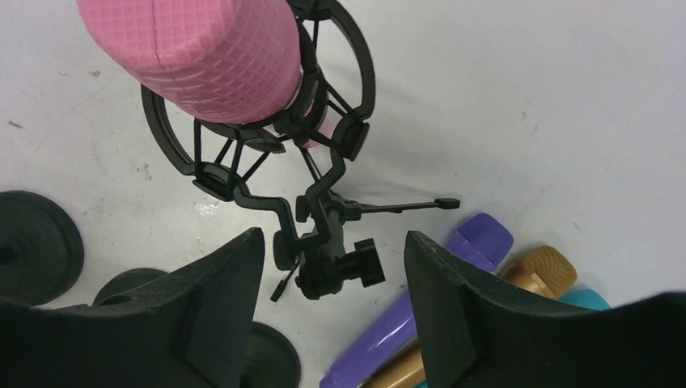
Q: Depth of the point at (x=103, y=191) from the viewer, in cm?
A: Around 33.4 centimeters
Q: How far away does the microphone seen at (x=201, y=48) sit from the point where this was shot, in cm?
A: Around 7.1 centimeters
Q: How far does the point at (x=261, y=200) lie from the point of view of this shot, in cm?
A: Around 14.6 centimeters
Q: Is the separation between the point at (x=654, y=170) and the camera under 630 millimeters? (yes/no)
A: Yes
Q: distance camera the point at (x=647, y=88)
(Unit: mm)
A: Around 315 millimeters
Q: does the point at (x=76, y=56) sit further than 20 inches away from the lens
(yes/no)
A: No
